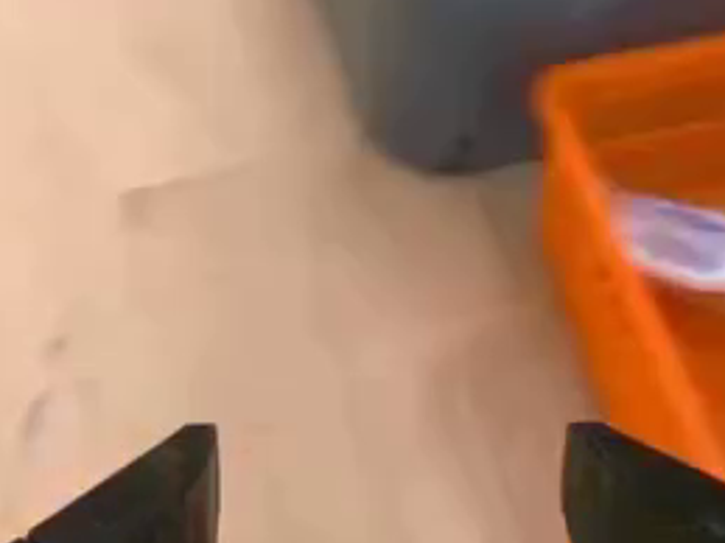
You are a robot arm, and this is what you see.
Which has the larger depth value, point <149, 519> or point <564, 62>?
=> Point <564, 62>.
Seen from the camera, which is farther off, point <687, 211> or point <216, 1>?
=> Point <216, 1>.
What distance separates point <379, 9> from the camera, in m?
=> ~0.213 m.
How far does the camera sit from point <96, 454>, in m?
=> ~0.208 m.
